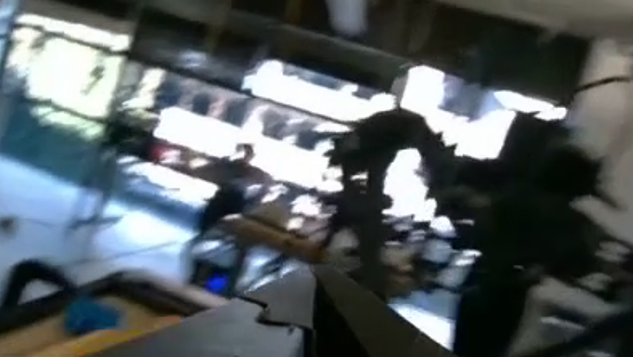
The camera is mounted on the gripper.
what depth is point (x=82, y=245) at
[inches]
Somewhere near 139.8 in.
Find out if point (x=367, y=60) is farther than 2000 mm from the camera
Yes.
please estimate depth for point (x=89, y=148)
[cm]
Depth: 419.3 cm.
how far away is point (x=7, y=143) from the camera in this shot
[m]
It's roughly 4.186 m from the lens.
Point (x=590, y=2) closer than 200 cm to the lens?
No.
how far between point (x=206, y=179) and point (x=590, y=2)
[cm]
I get 317.3 cm.
